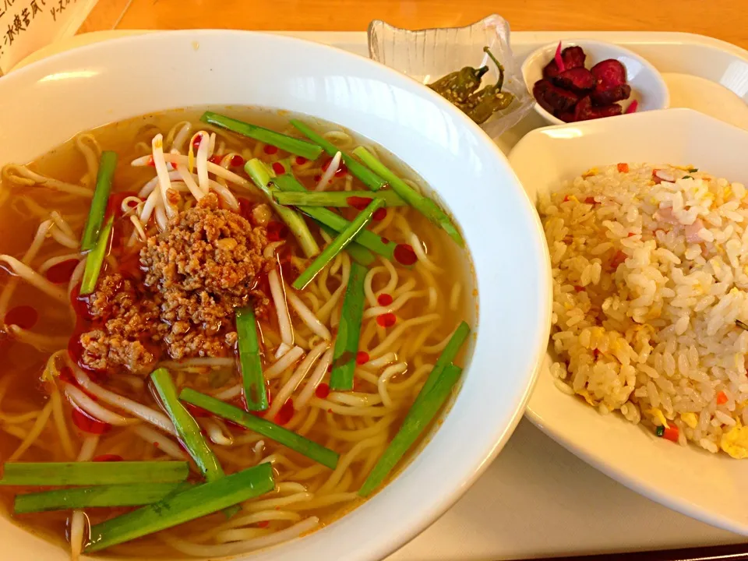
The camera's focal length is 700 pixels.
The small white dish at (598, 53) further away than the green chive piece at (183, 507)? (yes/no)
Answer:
Yes.
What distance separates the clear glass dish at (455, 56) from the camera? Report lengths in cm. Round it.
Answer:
38 cm.
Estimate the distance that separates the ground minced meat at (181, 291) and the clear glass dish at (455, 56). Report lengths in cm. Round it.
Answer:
21 cm.
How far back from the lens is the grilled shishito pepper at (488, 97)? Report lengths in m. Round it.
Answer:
0.34 m.
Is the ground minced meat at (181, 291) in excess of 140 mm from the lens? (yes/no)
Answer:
Yes.
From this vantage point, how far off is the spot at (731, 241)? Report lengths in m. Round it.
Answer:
0.30 m.
